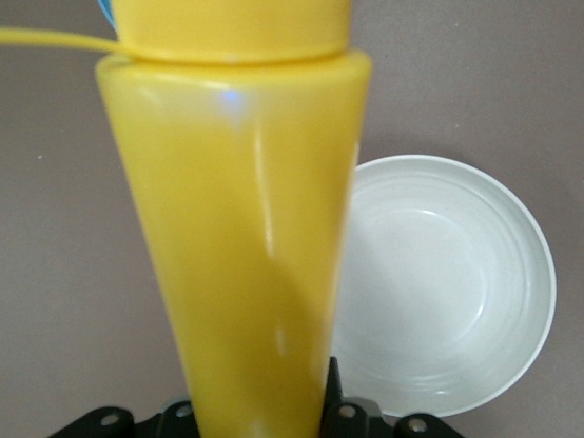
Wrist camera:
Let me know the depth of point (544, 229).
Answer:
291mm
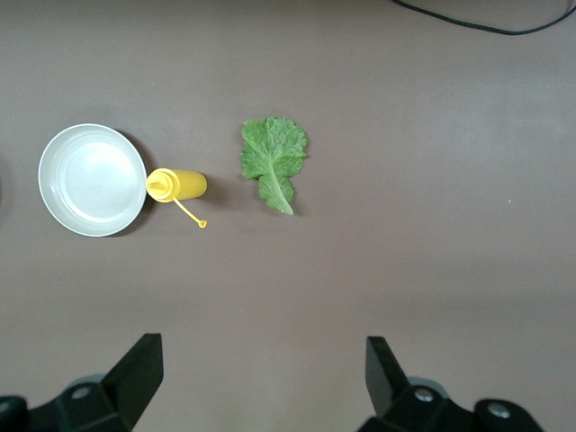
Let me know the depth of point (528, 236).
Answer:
601mm
